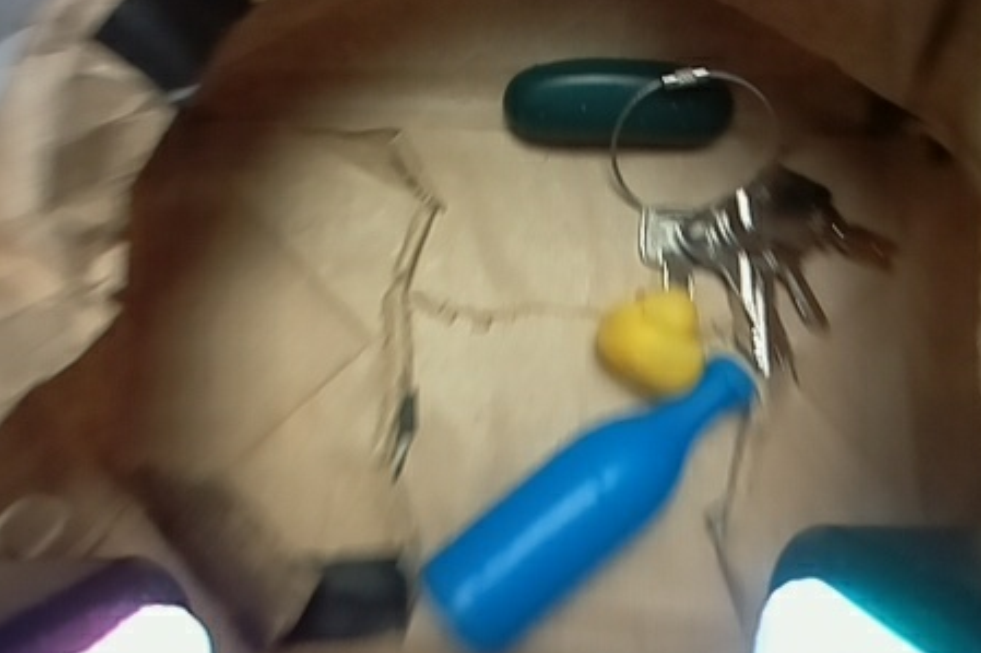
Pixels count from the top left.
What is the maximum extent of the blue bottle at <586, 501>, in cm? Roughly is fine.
I make the blue bottle at <586, 501> about 12 cm.
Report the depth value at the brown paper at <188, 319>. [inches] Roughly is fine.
Estimated at 9 in.
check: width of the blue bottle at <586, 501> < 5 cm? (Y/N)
Y
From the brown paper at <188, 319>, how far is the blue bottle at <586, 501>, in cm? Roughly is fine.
Somewhere around 14 cm.
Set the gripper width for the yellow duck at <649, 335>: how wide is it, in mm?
Roughly 29 mm.
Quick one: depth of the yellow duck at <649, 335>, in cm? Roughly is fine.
Approximately 21 cm.
